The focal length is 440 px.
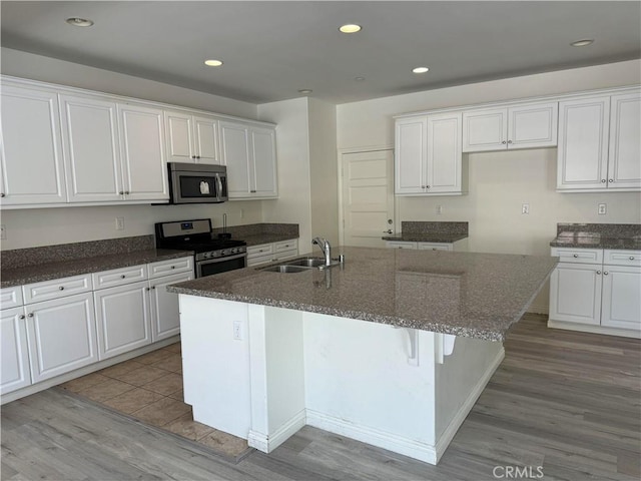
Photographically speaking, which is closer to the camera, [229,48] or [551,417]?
[551,417]

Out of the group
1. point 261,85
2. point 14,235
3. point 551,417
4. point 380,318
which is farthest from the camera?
point 261,85

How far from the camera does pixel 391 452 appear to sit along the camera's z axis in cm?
232

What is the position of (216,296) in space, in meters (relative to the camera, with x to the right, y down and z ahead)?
(-0.55, 0.29, 2.31)

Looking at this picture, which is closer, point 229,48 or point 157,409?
point 157,409

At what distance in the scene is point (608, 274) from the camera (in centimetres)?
399

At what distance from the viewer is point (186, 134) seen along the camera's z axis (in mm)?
4379

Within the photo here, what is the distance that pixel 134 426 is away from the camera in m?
2.66

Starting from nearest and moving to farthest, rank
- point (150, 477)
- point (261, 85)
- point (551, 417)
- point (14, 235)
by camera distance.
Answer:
point (150, 477), point (551, 417), point (14, 235), point (261, 85)

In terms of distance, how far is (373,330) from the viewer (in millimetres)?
2336

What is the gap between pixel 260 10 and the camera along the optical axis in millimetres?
2789

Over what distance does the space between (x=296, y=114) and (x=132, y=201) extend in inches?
94.6

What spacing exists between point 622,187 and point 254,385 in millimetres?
3787

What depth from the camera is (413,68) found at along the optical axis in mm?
4254

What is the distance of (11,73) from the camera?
3375 millimetres

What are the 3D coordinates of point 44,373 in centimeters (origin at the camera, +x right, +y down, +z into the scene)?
(-196, 94, 312)

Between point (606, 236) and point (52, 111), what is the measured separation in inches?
201

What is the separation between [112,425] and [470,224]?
4.09 m

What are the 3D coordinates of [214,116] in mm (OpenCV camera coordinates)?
(-1127, -1319, 4684)

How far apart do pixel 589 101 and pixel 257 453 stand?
4150mm

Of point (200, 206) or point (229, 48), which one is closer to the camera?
point (229, 48)

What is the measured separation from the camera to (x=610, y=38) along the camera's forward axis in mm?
3521

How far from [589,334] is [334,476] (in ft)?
10.4
